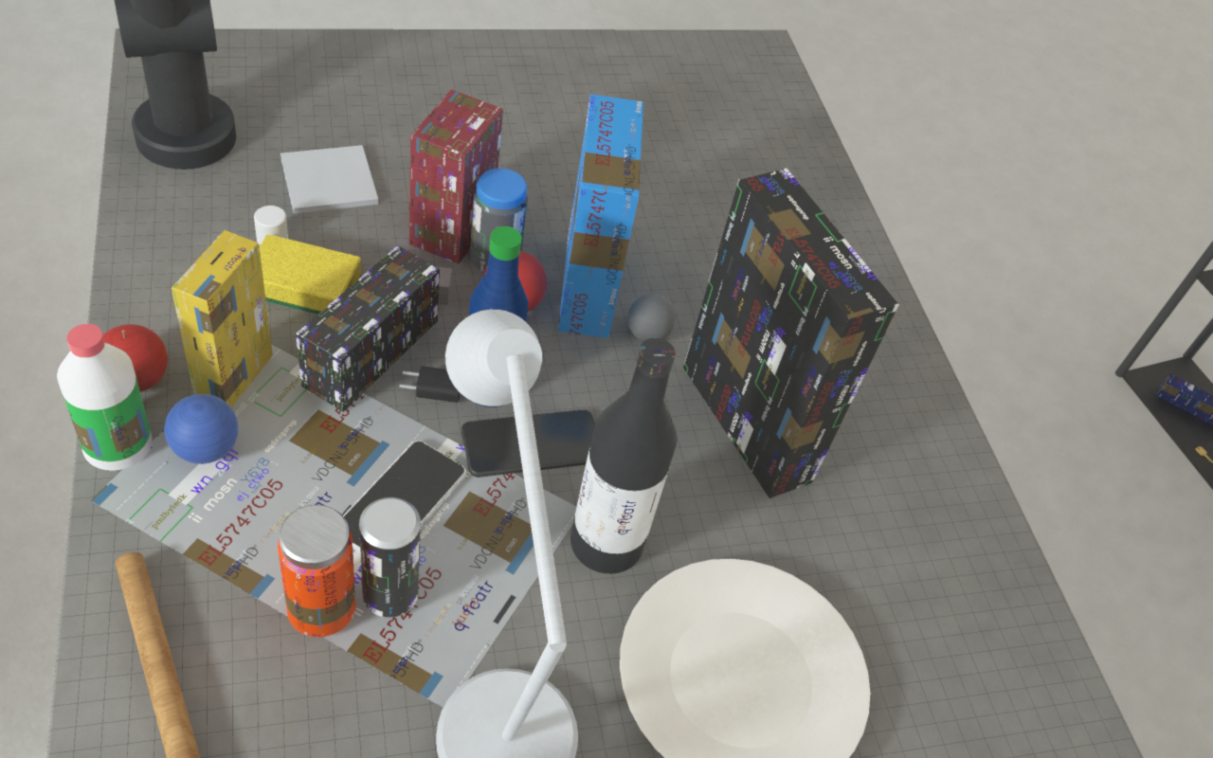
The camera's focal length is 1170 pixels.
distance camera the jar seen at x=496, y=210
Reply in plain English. Maybe 4.4 feet.
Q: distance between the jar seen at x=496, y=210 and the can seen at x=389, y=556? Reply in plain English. Best guess: 1.5 feet.
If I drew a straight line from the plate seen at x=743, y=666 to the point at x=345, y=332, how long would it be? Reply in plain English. My estimate is 1.7 feet.
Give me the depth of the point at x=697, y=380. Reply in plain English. 4.4 feet or so.
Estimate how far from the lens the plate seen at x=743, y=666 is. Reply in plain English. The plate seen at x=743, y=666 sits about 3.7 feet away.
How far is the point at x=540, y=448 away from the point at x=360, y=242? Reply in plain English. Looks like 1.2 feet.
